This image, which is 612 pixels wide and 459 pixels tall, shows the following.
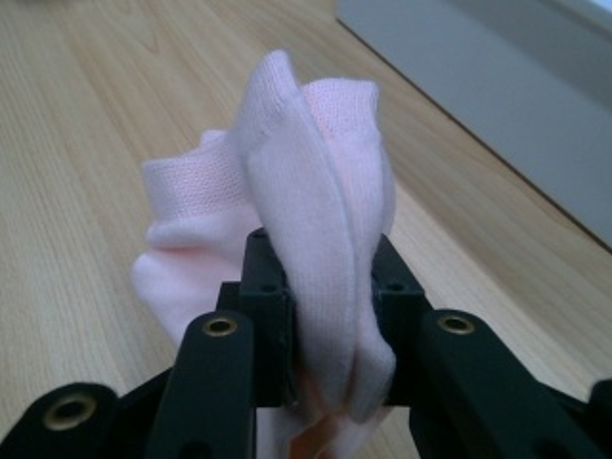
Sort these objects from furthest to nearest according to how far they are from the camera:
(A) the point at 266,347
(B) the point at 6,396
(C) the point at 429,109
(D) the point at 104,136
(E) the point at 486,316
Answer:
(C) the point at 429,109 → (D) the point at 104,136 → (E) the point at 486,316 → (B) the point at 6,396 → (A) the point at 266,347

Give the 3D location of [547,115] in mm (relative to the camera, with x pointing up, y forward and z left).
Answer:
(46, 173, -97)

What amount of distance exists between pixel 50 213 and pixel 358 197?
152mm

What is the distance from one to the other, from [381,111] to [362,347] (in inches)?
6.66

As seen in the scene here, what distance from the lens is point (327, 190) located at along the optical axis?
78 mm

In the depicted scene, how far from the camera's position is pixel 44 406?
0.177 ft

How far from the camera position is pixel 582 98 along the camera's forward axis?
15.8cm

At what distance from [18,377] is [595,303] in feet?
0.716

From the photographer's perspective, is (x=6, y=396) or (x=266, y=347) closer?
(x=266, y=347)

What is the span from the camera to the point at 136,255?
16.7 cm

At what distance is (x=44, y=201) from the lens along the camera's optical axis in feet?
0.582

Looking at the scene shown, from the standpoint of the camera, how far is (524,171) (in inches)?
7.70

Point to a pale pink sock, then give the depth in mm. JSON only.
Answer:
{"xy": [306, 201], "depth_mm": 80}

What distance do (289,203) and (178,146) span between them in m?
0.136

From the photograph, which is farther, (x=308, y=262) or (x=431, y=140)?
(x=431, y=140)

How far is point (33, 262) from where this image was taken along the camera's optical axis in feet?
0.530

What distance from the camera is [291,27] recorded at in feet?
0.845

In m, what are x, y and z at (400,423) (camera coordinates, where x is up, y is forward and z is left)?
(-0.064, 0.138, -0.031)
